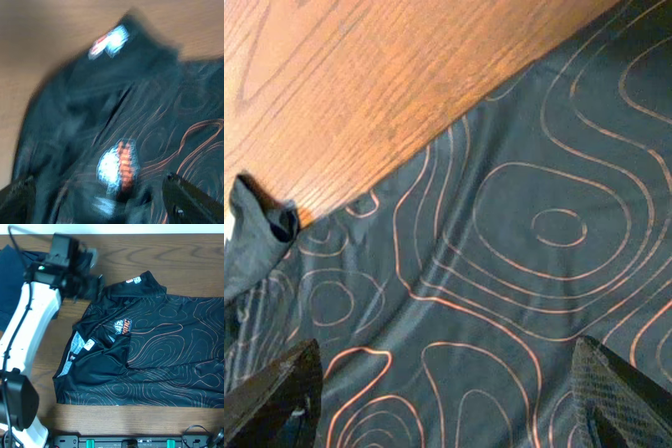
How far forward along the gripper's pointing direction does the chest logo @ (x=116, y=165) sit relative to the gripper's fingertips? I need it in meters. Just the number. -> 0.159
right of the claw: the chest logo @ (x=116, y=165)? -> yes
